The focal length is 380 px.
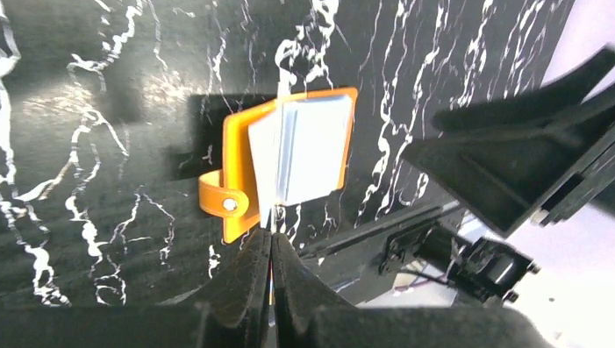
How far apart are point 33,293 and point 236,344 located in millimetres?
272

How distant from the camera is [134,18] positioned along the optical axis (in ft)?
0.715

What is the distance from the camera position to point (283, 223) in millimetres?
379

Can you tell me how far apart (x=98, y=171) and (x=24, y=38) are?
0.086m

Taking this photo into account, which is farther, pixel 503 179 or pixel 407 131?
pixel 407 131

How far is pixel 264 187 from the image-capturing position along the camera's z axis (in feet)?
0.998

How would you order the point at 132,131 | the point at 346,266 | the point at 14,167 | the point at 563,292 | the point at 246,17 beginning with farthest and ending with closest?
the point at 563,292, the point at 346,266, the point at 246,17, the point at 132,131, the point at 14,167

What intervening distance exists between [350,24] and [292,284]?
288mm

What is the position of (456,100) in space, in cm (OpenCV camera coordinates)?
(18.6, -9.2, 49.8)

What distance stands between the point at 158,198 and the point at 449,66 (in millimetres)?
357

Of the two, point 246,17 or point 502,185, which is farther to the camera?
point 246,17

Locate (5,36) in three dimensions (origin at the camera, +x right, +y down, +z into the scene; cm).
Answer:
(-15.2, -7.0, 18.1)

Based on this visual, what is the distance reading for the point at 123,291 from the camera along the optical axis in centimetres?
28.6

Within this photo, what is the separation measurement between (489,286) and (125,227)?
43.9 cm

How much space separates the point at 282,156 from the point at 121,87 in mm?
143

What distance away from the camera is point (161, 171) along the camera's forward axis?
0.267 metres

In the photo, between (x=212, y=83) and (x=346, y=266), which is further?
(x=346, y=266)

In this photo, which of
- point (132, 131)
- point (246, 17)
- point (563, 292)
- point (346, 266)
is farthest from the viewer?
point (563, 292)

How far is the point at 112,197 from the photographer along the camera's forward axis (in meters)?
0.251

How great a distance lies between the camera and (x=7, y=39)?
18.2cm

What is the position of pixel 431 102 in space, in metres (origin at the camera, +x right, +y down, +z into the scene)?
(0.144, -0.083, 0.464)

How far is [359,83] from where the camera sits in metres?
0.368

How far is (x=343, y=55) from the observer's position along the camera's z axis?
1.115 ft
